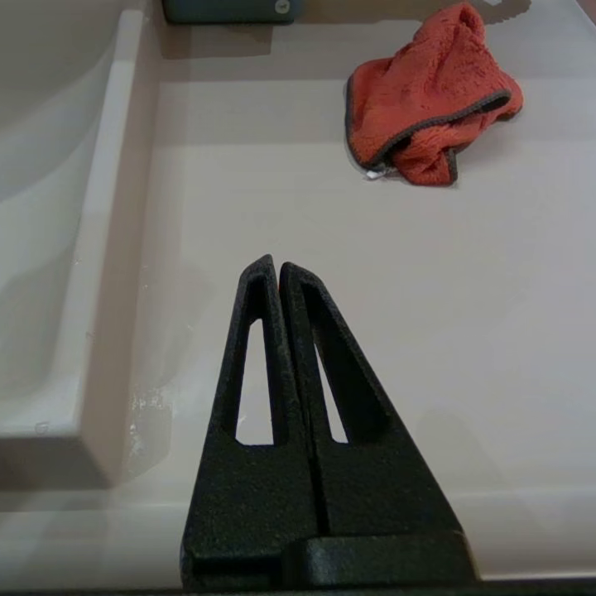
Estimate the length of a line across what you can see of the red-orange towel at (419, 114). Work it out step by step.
Actual span ~ 11.3 cm
Edges: (354, 161), (496, 61)
Apparent span = sqrt((496 - 354)**2 + (161 - 61)**2) = 174 px
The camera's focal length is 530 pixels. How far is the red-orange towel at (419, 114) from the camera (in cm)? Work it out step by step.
Depth = focal length * actual span / apparent span = 530 * 11.3 / 174 = 34.4 cm
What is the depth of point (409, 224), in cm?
32.1
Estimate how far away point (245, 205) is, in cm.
33.2
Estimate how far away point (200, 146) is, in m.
0.364
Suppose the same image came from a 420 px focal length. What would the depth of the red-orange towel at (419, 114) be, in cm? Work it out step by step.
Depth = focal length * actual span / apparent span = 420 * 11.3 / 174 = 27.3 cm
